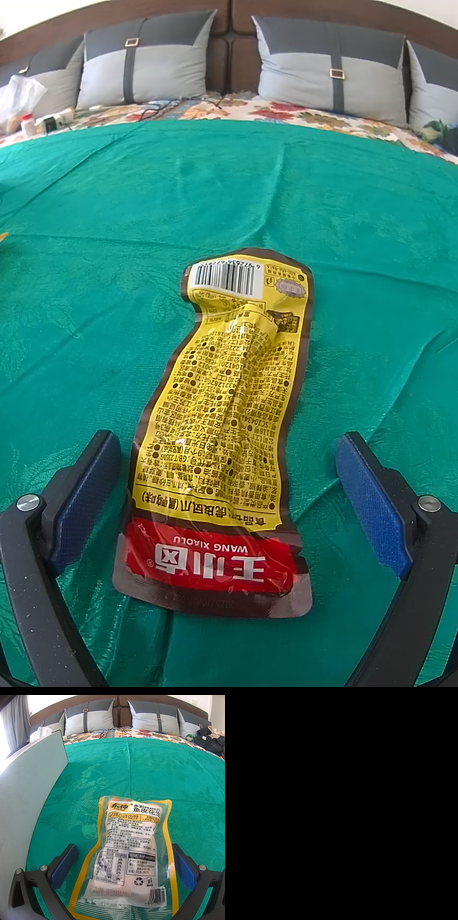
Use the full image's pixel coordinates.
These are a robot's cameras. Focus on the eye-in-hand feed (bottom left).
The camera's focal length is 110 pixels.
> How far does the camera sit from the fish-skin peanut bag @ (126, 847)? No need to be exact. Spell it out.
Eight centimetres
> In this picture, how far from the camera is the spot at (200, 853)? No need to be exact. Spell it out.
Nine centimetres
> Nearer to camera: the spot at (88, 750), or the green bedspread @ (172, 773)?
The green bedspread @ (172, 773)
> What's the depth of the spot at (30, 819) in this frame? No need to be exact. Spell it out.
Thirteen centimetres
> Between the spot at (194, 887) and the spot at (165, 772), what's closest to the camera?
The spot at (194, 887)
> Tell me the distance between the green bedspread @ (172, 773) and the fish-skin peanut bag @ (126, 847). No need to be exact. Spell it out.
Twenty centimetres
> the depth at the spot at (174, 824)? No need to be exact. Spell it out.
Twelve centimetres
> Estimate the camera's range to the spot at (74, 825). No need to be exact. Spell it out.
Thirteen centimetres
